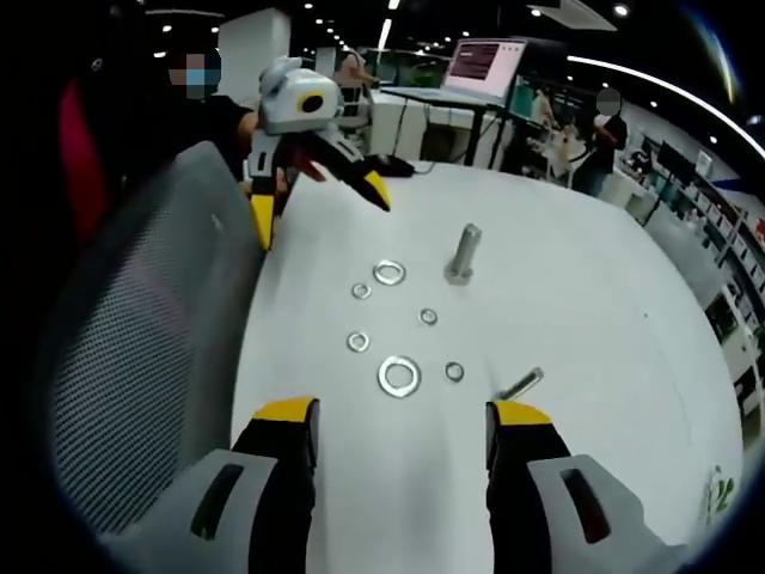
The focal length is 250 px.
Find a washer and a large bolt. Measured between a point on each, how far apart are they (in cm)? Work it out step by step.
Washer: at (397, 391), depth ≈ 18.9 cm
Large bolt: at (458, 274), depth ≈ 26.5 cm
Gap across the image ≈ 11.8 cm
Depth gap = 26.5 - 18.9 = 7.6 cm
Total distance = √(gap across the image² + depth gap²) = √(11.8² + 7.6²) = 14.0 cm
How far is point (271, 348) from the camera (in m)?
0.203
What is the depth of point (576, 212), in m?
0.486
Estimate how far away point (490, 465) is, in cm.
7.8
